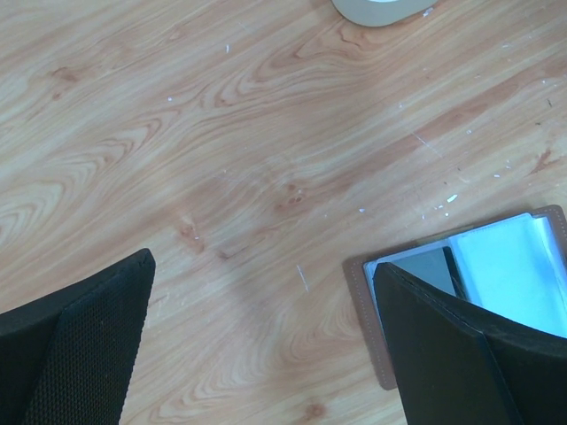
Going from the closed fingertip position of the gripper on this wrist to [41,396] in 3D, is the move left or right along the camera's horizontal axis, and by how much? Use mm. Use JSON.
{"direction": "left", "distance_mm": 40}

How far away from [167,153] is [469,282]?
10.13 inches

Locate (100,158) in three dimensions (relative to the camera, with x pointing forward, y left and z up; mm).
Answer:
(320, 157, 46)

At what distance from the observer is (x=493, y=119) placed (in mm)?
307

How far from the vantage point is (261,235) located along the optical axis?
310 mm

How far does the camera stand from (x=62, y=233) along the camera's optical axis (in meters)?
0.317

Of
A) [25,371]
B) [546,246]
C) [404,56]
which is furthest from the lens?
[404,56]

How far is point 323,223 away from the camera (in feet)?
1.011

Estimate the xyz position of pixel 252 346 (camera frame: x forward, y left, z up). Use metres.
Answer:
(0.305, 0.025, -0.108)

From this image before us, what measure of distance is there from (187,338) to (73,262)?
117 mm

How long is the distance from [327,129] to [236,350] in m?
0.192

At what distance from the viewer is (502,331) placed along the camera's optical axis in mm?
79

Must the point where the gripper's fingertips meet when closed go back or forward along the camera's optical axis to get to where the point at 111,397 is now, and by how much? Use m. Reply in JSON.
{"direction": "back", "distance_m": 0.042}

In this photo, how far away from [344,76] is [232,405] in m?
0.280

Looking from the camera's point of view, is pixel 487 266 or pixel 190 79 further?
pixel 190 79

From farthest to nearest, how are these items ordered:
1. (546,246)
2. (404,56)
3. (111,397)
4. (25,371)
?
(404,56) → (546,246) → (111,397) → (25,371)

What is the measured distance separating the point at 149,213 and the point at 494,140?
0.931ft

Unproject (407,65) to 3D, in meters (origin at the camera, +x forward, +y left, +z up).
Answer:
(0.313, -0.099, 0.119)

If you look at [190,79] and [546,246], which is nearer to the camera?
[546,246]

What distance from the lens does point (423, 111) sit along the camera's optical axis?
0.310 metres

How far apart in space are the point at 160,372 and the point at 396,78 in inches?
12.06

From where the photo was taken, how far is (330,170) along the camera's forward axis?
0.310 metres

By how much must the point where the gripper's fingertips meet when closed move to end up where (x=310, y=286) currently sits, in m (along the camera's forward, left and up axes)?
(0.157, -0.029, -0.039)

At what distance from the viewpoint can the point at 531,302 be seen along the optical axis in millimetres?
280

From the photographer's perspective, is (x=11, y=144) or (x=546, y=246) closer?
(x=546, y=246)

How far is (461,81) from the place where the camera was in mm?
310

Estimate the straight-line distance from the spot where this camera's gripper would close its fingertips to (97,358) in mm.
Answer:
68
